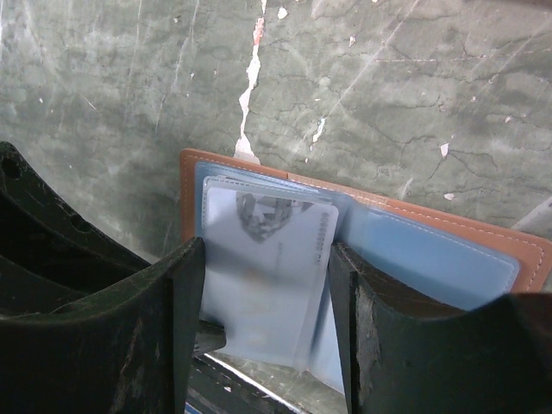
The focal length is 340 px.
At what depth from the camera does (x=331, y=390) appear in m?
0.182

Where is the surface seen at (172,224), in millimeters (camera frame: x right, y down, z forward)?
(-64, 12, 197)

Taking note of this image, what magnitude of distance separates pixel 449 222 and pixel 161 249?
0.526 feet

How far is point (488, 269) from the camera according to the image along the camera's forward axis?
0.126 meters

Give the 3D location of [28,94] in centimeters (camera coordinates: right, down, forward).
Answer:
(-16.5, -7.2, 21.9)

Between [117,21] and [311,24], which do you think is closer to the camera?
[311,24]

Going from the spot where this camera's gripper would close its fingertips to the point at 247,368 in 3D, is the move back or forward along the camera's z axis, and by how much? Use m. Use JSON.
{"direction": "forward", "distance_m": 0.057}

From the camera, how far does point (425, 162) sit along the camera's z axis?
0.126 metres

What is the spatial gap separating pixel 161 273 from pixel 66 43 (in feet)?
0.543

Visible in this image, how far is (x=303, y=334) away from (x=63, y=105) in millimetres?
195

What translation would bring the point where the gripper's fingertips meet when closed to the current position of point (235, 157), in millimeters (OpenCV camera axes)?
(-19, -39, 13)

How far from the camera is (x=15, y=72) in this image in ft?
0.713

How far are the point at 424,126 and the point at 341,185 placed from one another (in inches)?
1.56

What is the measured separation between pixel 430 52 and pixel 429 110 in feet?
0.064

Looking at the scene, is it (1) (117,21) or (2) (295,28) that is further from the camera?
(1) (117,21)

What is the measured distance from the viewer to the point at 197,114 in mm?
165

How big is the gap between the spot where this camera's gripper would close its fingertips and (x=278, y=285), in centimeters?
2.0

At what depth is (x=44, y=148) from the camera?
23.0 centimetres

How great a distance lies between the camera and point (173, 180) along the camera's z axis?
0.608 feet

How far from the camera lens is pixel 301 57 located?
135 millimetres

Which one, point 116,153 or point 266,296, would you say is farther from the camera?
point 116,153

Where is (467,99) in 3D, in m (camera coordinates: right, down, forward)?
(0.063, -0.036, 0.114)

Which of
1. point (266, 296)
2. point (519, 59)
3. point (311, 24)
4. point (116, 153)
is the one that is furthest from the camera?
point (116, 153)

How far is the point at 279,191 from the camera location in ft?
0.449

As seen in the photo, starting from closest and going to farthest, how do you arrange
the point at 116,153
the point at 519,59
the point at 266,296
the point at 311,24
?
the point at 519,59 < the point at 311,24 < the point at 266,296 < the point at 116,153

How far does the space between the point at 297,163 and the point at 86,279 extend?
0.103 meters

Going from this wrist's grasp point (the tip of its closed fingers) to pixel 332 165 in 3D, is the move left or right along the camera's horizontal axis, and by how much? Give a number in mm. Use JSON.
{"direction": "right", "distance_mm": 24}
